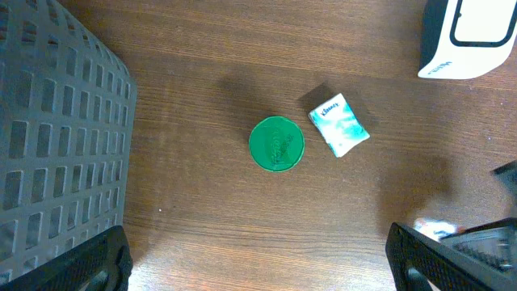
Q: Tell me whether the green-lidded jar @ (277,141) sits left of the fingers.
A: No
Q: In gripper-forward terms, how far away is the green-lidded jar @ (277,141) from the tips? Report lengths in mm. Digits only.
A: 211
